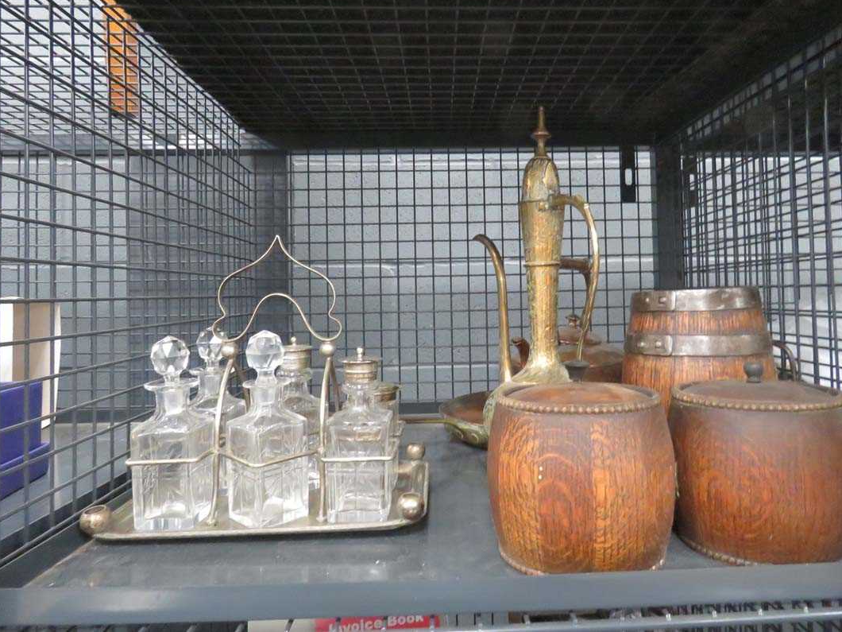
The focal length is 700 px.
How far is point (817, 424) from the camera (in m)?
0.449
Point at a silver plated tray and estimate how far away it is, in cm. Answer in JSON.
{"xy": [227, 527], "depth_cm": 51.9}
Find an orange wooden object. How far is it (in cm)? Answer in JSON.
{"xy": [581, 478], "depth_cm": 42.6}
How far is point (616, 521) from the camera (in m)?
0.427
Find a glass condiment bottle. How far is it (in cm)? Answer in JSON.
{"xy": [168, 441], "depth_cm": 52.0}
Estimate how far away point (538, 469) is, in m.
0.432
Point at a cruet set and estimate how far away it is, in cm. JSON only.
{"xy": [268, 437], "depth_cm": 52.3}
